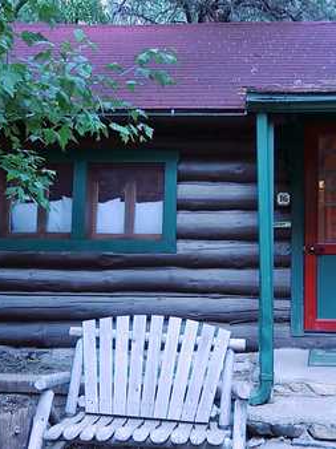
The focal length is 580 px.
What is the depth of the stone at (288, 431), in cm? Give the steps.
Edge pixels: (271, 428), (305, 431)
Real size ≈ 23.3 cm
Size in the image = sqrt((305 - 271)^2 + (431 - 428)^2) = 34 px
Distance from the camera = focal length * real size / size in the image = 580 * 23.3 / 34 = 397.5 cm
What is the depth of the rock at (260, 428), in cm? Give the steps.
Edge pixels: (247, 427), (272, 429)
Real size ≈ 17.0 cm
Size in the image = sqrt((272 - 247)^2 + (429 - 427)^2) = 25 px
Distance from the camera = focal length * real size / size in the image = 580 * 17.0 / 25 = 394.4 cm
